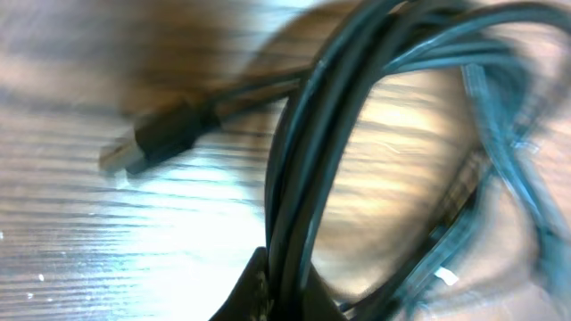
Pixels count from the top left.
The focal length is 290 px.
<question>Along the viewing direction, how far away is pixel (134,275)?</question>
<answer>13.1 cm</answer>
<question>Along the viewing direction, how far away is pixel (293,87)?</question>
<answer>11.1 cm</answer>
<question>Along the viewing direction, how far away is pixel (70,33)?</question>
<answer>8.9 cm</answer>
